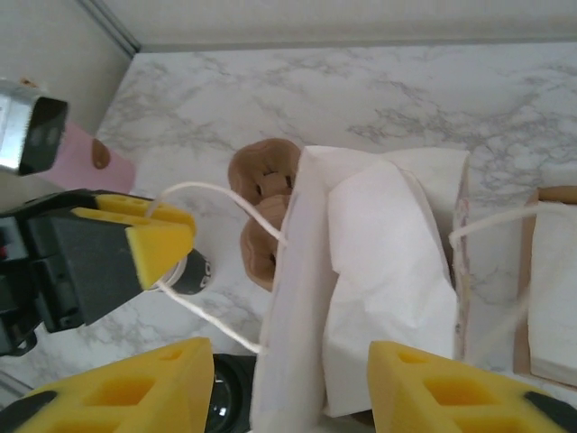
Operator: What's the depth of pixel (319,85) in this frame, in centimeters? No need to be exact.
Robot: 62 cm.
Operator: Is pixel (426,179) in front of pixel (165,15), as seen from the camera? Answer yes or no.
Robot: Yes.
Operator: How far into the scene is pixel (114,78), counting from the camera, in centimeters? No need to be exact.
Robot: 85 cm.
Operator: 28 cm — is pixel (511,198) closer than that to the camera? Answer yes or no.
Robot: No.
Operator: Please identify which of pixel (160,262) and pixel (326,207) is nearest the camera.
Robot: Pixel (160,262).
